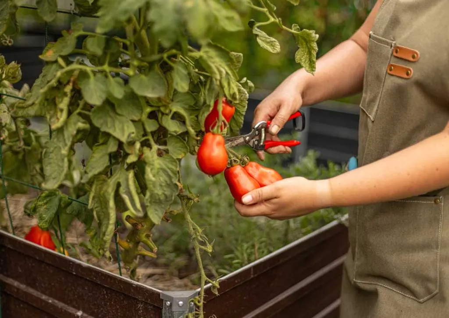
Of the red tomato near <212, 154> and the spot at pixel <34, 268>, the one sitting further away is the spot at pixel <34, 268>.
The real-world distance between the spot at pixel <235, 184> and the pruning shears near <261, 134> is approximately 20 cm.
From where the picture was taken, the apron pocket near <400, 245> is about 182 cm away.
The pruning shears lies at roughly 186 cm from the camera.
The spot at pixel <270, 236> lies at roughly 233 cm from the camera.
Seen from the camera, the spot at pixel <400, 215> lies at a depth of 181 cm.
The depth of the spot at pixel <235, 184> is 170 cm.
